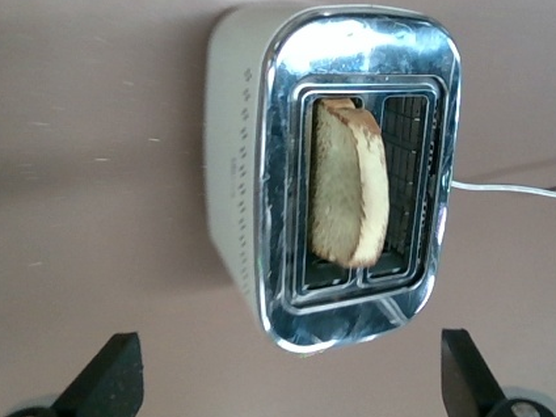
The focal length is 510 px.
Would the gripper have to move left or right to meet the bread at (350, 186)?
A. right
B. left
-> A. right
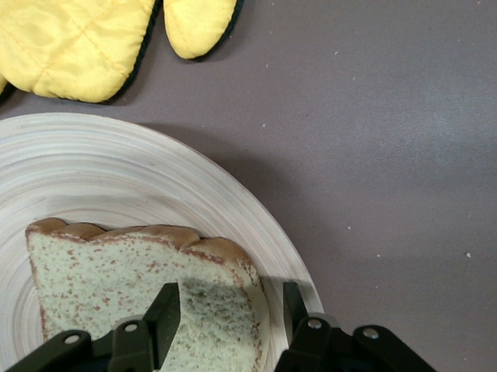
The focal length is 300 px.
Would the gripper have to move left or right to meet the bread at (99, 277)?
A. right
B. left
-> B. left
